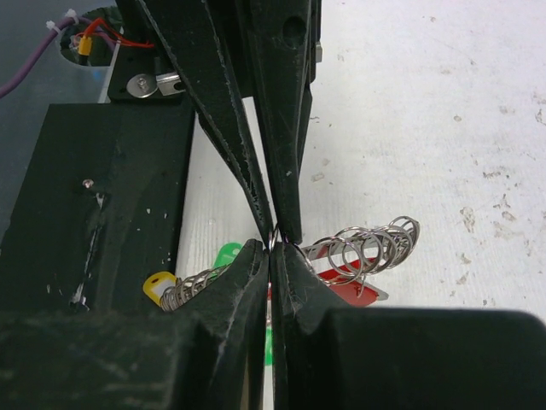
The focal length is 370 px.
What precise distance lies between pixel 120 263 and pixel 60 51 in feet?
0.817

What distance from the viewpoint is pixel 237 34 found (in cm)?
13.0

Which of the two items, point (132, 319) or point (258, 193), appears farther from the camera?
point (258, 193)

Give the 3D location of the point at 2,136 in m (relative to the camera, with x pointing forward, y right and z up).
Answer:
(0.332, -0.244, 0.062)

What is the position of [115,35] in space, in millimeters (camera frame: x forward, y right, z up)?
(376, -160, 173)

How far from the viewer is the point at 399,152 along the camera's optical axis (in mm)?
318

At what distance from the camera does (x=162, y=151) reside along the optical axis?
1.054 ft

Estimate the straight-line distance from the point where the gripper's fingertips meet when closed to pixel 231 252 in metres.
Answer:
0.133

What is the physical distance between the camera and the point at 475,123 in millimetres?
331

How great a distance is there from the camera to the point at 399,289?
265 millimetres

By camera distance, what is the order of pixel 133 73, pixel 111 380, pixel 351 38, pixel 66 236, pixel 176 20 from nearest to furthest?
pixel 111 380
pixel 176 20
pixel 66 236
pixel 133 73
pixel 351 38

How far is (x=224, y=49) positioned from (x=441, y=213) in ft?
0.768

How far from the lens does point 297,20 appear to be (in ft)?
0.383

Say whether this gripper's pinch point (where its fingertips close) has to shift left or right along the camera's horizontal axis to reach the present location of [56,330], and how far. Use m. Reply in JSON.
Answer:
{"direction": "left", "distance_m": 0.018}

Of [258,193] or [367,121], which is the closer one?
[258,193]

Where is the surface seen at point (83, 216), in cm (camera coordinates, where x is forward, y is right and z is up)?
(29.4, -15.0, -0.9)

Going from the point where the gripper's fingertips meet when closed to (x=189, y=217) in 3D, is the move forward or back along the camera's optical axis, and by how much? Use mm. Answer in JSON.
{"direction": "forward", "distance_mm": 144}

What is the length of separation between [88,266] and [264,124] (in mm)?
213

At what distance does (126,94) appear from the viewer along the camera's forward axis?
344 millimetres

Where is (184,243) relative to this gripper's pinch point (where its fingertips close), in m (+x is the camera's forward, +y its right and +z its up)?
(0.134, -0.066, -0.012)

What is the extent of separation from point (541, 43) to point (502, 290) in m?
0.280

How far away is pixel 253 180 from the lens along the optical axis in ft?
0.443

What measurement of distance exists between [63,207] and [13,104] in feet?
0.440

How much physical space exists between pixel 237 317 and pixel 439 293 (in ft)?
0.758

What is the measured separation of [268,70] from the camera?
0.397 ft

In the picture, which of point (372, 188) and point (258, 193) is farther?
point (372, 188)

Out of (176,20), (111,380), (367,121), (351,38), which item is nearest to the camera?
(111,380)
